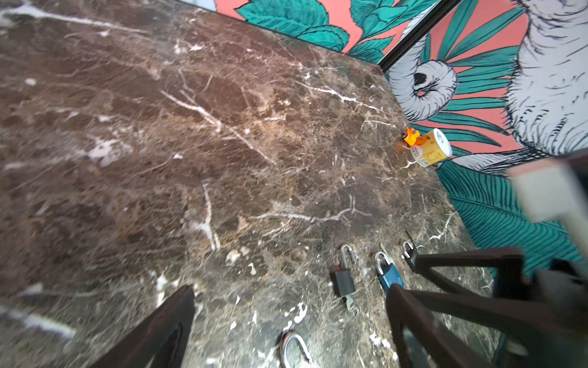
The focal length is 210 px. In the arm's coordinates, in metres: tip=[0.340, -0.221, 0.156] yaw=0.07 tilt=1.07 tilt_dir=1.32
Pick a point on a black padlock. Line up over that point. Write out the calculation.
Black padlock: at (346, 286)
Spot straight below the gripper: (212, 301)
Gap right in the image: about 0.166 m
Gap up in the image: about 0.014 m
Image right, in the arm's axes = (cos(yaw), sin(yaw)) = (cos(0.07), sin(0.07)) = (0.998, 0.070)
Image up, in the arm's axes = (-sin(yaw), cos(yaw)) = (-0.070, 0.998)
Move = gap right * image right + gap up * image up = 0.166 * (0.998, 0.070) + 0.014 * (-0.070, 0.998) = (0.165, 0.026) m
New position = tip + move = (0.340, -0.221) + (0.165, 0.026) = (0.505, -0.195) m
Length of the move = sqrt(0.165^2 + 0.026^2) = 0.167 m
Lined up to begin with (within 0.02 m)? 0.167 >= 0.02, so no
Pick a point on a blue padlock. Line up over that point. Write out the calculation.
Blue padlock: at (389, 275)
Spot straight below the gripper: (212, 301)
Gap right in the image: about 0.256 m
Gap up in the image: about 0.031 m
Image right, in the arm's axes = (cos(yaw), sin(yaw)) = (cos(0.07), sin(0.07)) = (0.998, 0.070)
Image up, in the arm's axes = (-sin(yaw), cos(yaw)) = (-0.070, 0.998)
Move = gap right * image right + gap up * image up = 0.256 * (0.998, 0.070) + 0.031 * (-0.070, 0.998) = (0.253, 0.049) m
New position = tip + move = (0.340, -0.221) + (0.253, 0.049) = (0.593, -0.172) m
Length of the move = sqrt(0.253^2 + 0.049^2) = 0.258 m
Lined up to begin with (within 0.02 m)? 0.258 >= 0.02, so no
